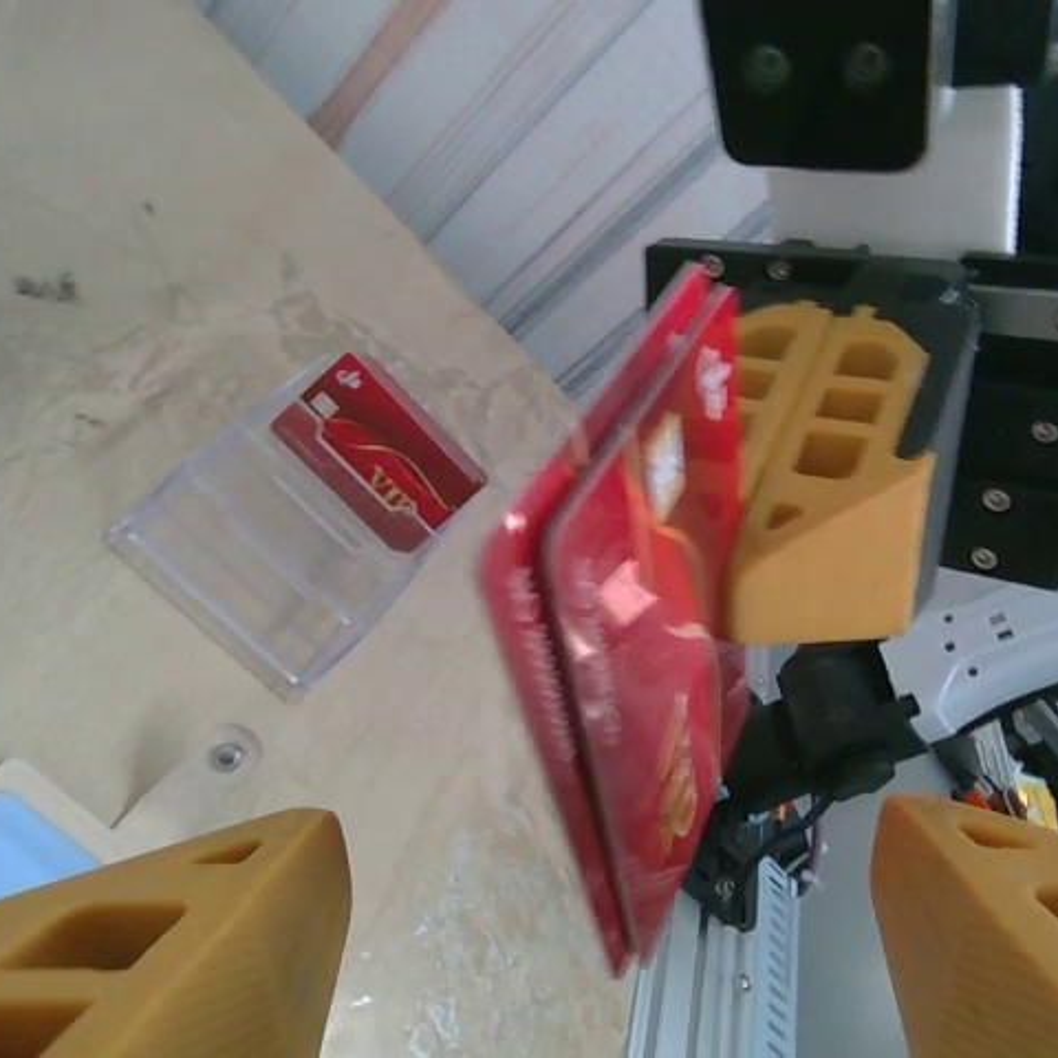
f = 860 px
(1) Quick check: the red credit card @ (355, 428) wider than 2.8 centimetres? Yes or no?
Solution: Yes
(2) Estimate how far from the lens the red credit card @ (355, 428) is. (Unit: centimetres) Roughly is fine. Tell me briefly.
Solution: 41 centimetres, roughly.
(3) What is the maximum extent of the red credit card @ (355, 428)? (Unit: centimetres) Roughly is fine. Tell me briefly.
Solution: I make the red credit card @ (355, 428) about 9 centimetres.
